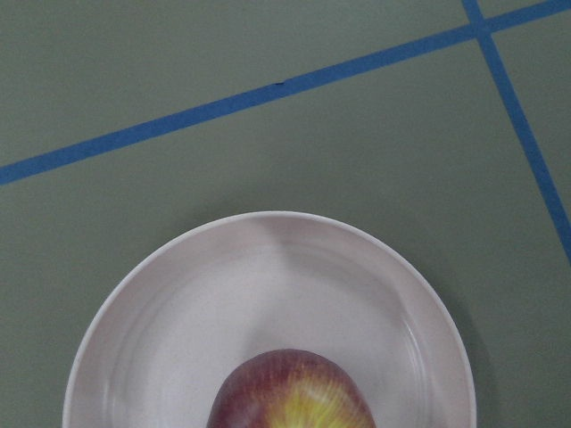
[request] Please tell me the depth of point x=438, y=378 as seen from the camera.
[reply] Approximately 22 cm.
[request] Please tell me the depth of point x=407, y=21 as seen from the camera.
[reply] Approximately 26 cm.
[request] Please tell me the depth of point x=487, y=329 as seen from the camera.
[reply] Approximately 24 cm.
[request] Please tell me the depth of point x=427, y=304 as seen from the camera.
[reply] Approximately 21 cm.
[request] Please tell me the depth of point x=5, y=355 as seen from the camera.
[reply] Approximately 22 cm.
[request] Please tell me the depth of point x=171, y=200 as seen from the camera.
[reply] Approximately 24 cm.
